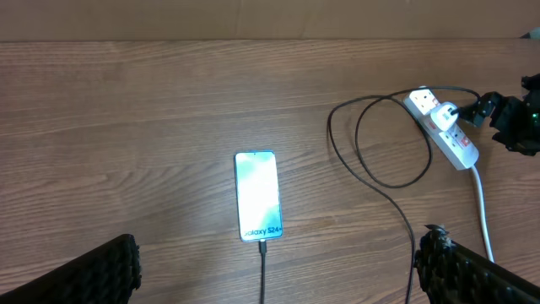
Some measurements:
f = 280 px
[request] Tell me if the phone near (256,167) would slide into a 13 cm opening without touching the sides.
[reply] Yes.
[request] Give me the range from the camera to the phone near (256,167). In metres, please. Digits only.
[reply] 0.51
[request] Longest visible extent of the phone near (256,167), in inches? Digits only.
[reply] 6
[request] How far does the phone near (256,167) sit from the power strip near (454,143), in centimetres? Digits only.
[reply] 44
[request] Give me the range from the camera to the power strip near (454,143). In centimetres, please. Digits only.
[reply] 60
